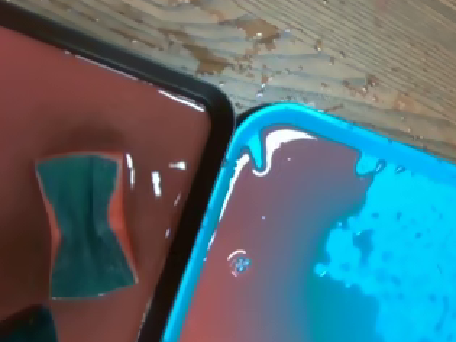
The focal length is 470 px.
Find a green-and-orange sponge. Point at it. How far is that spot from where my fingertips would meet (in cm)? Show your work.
Where the fingertips would meet: pixel (280, 331), depth ~ 9.5 cm
Green-and-orange sponge: pixel (86, 225), depth ~ 29.4 cm
Forward = object depth - fingertip depth = 29.4 - 9.5 = 19.9 cm
Right of the fingertips ~ -12.4 cm
Down from the fingertips ~ 0.4 cm
Straight-line distance = sqrt(forward**2 + right**2 + down**2) = sqrt(19.9**2 + (-12.4)**2 + 0.4**2) = 23.5 cm
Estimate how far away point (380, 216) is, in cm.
39.2
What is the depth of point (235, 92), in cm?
35.1
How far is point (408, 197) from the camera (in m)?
0.400
